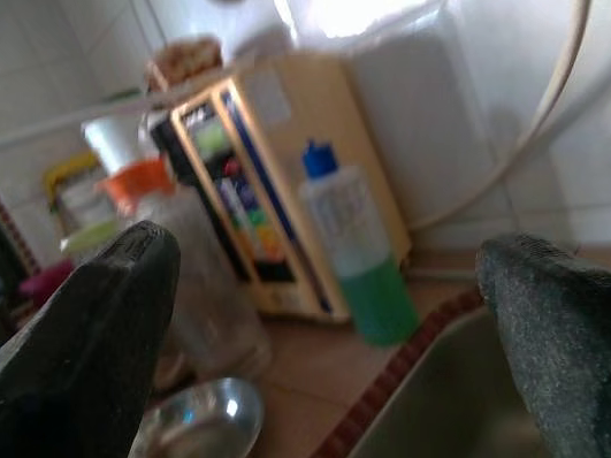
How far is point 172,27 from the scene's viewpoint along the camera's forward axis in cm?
71.9

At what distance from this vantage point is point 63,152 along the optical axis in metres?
0.883

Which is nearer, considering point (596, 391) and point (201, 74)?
point (596, 391)

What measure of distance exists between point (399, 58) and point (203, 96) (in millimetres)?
217

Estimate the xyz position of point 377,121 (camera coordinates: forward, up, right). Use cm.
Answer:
(55.4, 12.9, 8.7)

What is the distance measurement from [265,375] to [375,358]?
0.120 m

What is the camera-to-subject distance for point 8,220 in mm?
834

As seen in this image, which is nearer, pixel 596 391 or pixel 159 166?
pixel 596 391

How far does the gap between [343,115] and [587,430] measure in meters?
0.456

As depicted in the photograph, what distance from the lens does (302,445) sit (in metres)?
0.369

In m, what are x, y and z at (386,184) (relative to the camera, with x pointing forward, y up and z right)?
(0.543, 0.052, 0.094)

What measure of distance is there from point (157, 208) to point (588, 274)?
1.360 ft

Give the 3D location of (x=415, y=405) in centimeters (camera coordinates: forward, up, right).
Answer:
(41.4, -15.6, 9.7)

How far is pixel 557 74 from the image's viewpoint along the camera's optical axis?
0.375 m

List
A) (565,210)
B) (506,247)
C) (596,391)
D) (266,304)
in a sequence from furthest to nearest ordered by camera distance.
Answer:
(266,304), (565,210), (506,247), (596,391)

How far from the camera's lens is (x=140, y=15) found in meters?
0.756

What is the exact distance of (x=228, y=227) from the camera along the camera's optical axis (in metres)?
0.532

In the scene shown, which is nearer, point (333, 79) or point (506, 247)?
point (506, 247)

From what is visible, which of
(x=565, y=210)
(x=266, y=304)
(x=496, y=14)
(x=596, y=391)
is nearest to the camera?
(x=596, y=391)

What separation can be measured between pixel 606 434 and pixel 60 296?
8.0 cm

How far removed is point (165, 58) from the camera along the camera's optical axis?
546 mm

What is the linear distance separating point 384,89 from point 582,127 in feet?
0.672

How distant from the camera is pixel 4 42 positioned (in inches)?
33.36
